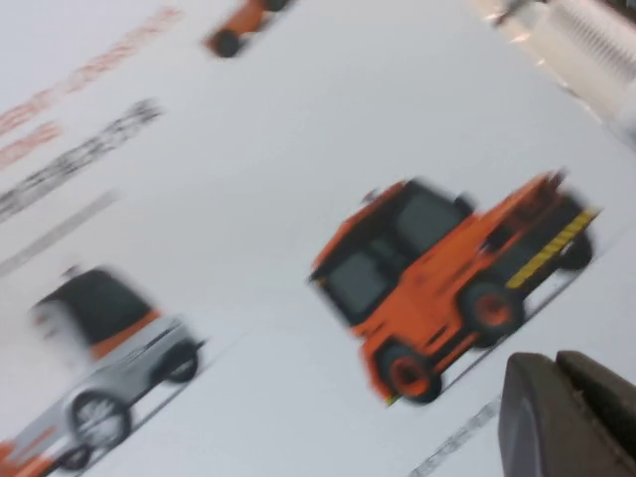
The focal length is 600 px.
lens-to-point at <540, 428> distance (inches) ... 3.3
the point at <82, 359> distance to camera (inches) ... 9.5
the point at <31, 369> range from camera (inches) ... 9.1
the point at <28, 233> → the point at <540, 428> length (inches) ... 9.4
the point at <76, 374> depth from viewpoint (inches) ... 9.4
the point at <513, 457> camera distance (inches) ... 4.1
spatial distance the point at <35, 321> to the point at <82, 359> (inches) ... 1.0
